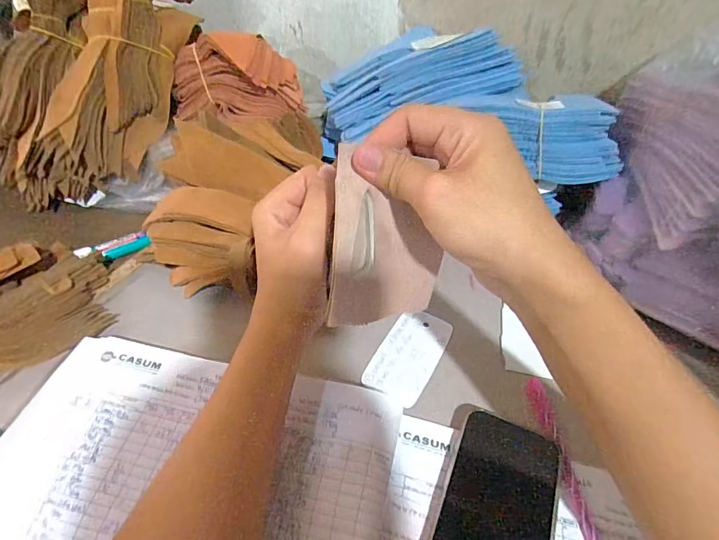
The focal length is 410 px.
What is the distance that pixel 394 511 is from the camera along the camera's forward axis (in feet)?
0.91

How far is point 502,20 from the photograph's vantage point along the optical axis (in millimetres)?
502

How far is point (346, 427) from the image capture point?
292 mm

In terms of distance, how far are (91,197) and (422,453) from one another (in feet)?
1.65

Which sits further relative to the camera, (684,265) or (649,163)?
(649,163)

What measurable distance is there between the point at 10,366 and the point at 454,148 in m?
0.38

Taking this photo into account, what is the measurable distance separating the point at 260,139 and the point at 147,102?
0.470ft

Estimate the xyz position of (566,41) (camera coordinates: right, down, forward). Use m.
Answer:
(0.244, -0.269, 0.485)

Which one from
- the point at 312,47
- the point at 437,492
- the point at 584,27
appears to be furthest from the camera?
the point at 312,47

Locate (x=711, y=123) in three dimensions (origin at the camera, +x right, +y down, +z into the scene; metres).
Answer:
(0.292, -0.122, 0.341)

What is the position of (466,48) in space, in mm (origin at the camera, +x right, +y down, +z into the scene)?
(112, -231, 430)

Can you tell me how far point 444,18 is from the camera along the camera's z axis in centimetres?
52.7

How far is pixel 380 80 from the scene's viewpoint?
48.2 centimetres

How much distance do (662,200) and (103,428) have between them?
49.1 cm

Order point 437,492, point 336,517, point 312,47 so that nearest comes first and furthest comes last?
point 336,517 → point 437,492 → point 312,47

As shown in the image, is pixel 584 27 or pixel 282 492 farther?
pixel 584 27

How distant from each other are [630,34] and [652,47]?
0.03m

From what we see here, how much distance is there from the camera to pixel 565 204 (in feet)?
1.57

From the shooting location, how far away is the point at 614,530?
28.0cm

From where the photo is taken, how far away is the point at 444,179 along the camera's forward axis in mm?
201

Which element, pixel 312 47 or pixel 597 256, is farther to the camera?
pixel 312 47

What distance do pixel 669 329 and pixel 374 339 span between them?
277 mm

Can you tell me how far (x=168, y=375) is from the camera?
328mm
